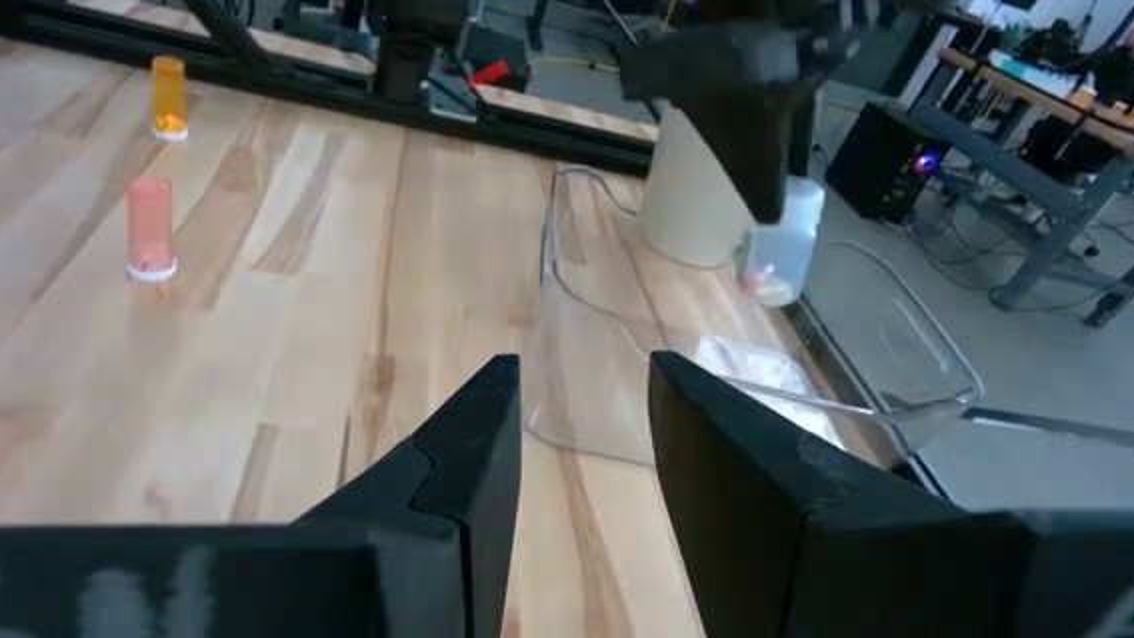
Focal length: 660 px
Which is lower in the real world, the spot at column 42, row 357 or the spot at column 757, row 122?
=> the spot at column 42, row 357
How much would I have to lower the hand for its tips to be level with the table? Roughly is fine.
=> approximately 210 mm
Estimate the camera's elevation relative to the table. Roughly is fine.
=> approximately 280 mm
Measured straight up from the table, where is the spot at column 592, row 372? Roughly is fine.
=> approximately 56 mm
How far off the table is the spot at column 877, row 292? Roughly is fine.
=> approximately 85 mm
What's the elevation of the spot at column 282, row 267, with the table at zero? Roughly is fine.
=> approximately 0 mm
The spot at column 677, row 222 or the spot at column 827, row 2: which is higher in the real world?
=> the spot at column 827, row 2
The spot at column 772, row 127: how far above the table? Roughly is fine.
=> approximately 210 mm
